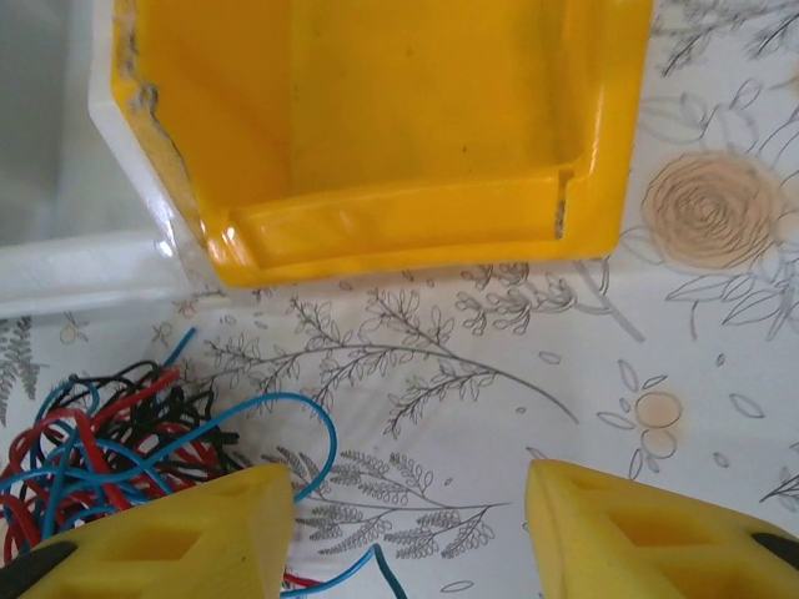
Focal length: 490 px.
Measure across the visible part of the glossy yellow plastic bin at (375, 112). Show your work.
Real span ≈ 12.4 cm
Edges: (140, 143), (632, 143)
Span in pixels = 632 - 140 = 492 px
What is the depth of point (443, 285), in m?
0.173
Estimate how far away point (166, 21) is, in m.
0.127
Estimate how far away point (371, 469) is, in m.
0.170
